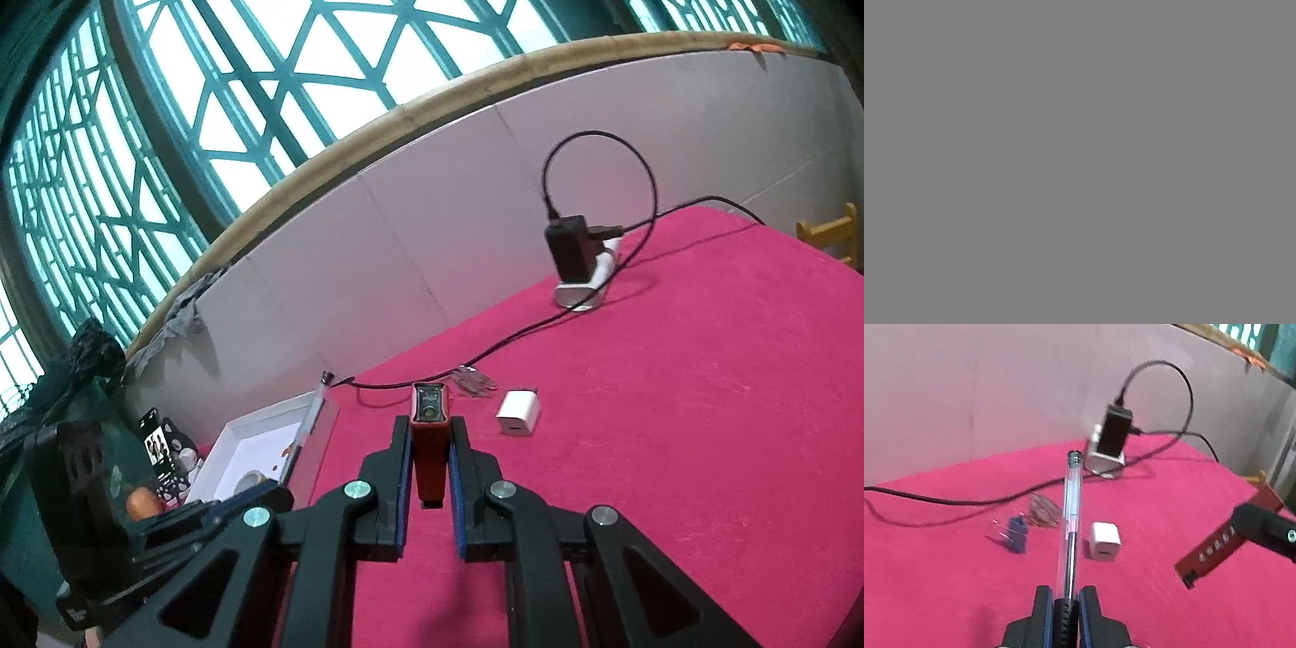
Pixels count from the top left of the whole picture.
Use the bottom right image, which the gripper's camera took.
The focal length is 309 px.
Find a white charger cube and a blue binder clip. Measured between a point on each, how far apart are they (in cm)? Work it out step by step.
White charger cube: at (1104, 541), depth ≈ 29.7 cm
Blue binder clip: at (1014, 533), depth ≈ 28.9 cm
Offset across the image ≈ 8.7 cm
Depth offset = 29.7 − 28.9 = 0.8 cm
Straight-line distance = √(offset across the image² + depth offset²) = √(8.7² + 0.8²) = 8.7 cm
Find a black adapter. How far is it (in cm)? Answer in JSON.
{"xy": [1115, 435], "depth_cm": 41.2}
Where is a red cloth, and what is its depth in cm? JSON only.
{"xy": [1167, 595], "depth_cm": 28.6}
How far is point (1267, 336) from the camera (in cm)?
103.8
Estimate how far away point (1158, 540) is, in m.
0.352
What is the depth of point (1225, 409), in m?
0.847
